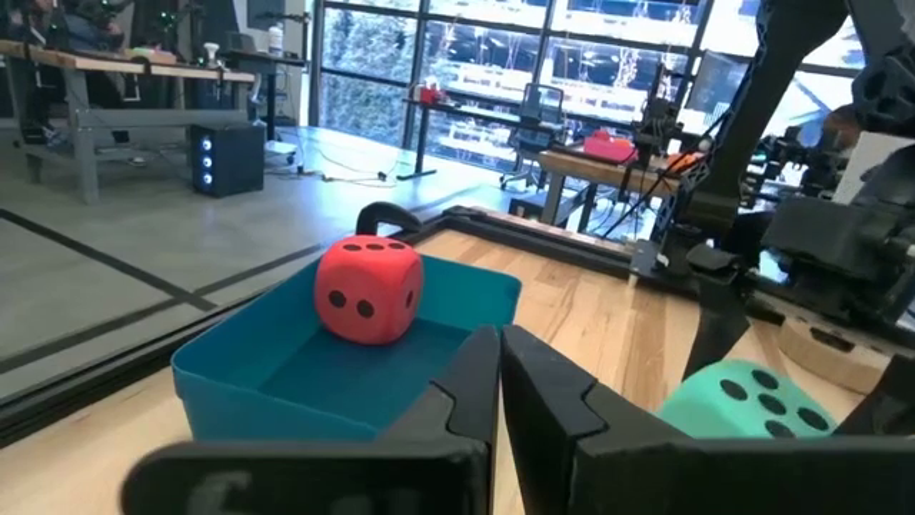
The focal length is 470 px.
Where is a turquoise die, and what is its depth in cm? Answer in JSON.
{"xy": [735, 401], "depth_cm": 28.9}
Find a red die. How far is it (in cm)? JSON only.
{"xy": [369, 266], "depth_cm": 39.6}
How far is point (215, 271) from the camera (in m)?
2.32
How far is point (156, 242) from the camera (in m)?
2.50
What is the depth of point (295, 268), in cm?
250.4
